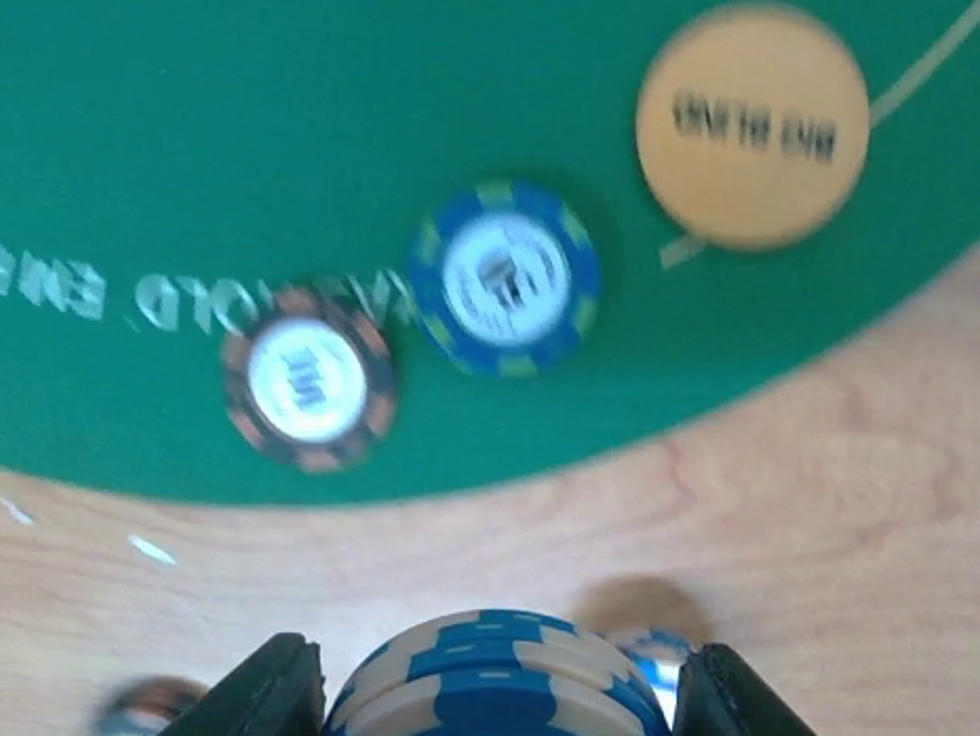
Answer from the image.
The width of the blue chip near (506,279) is 1.6 inches.
